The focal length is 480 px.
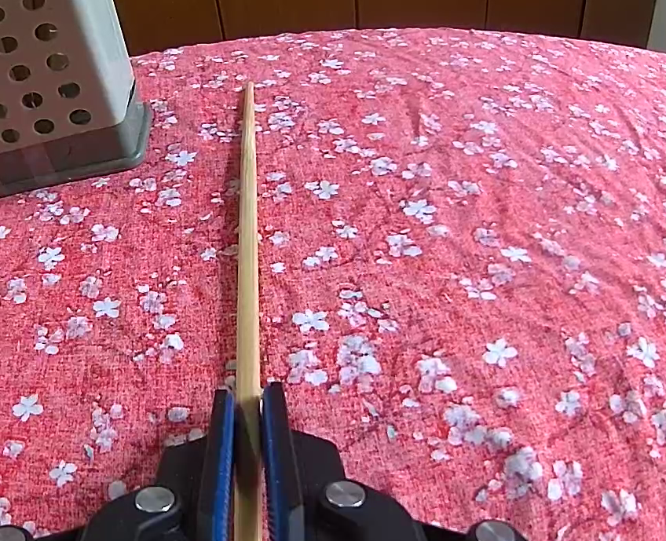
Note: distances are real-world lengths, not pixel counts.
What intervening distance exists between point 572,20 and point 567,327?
5.417ft

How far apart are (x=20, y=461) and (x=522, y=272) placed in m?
0.175

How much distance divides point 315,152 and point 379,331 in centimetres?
9.5

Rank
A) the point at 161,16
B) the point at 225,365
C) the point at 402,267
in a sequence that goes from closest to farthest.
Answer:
1. the point at 225,365
2. the point at 402,267
3. the point at 161,16

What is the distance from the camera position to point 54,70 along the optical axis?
0.162 metres

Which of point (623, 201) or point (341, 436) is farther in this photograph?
point (623, 201)

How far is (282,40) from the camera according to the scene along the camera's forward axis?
296 millimetres

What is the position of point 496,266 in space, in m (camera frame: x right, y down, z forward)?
(0.058, -0.002, 0.165)

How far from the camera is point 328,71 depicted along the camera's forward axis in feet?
0.858

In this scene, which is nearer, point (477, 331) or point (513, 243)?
point (477, 331)

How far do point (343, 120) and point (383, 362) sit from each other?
0.131 m

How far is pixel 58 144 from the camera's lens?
7.40 inches

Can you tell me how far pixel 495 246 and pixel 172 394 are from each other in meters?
0.122

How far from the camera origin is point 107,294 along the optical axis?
0.515ft

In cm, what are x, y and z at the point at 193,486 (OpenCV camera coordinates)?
(-2.5, 4.0, 8.1)

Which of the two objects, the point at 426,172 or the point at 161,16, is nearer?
the point at 426,172

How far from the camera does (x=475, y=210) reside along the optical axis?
0.605 feet

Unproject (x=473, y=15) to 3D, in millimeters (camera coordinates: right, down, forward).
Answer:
(462, -774, 1306)

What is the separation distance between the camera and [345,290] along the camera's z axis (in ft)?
0.520

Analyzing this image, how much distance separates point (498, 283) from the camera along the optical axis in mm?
161

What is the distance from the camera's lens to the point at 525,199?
0.190 metres

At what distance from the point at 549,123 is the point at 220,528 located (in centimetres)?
24.2

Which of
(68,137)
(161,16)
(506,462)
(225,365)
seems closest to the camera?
(506,462)
